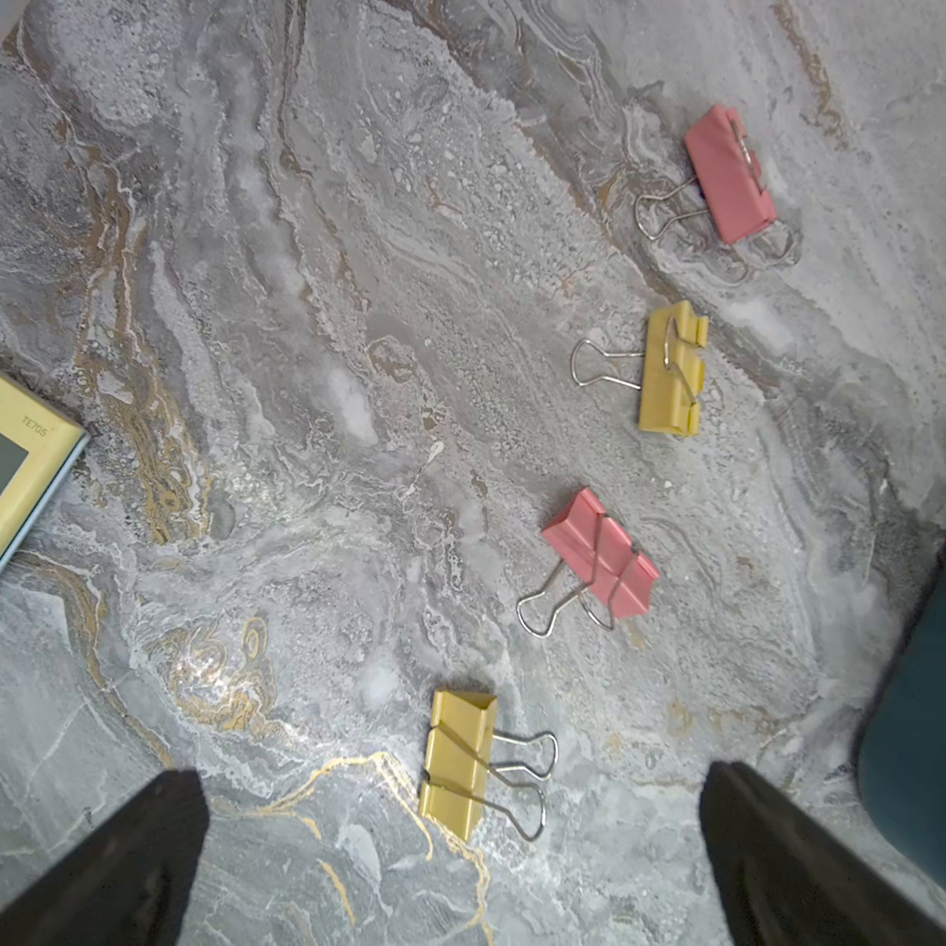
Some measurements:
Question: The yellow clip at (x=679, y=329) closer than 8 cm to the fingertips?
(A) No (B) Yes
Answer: A

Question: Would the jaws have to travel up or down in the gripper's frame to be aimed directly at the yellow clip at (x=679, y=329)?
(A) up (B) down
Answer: A

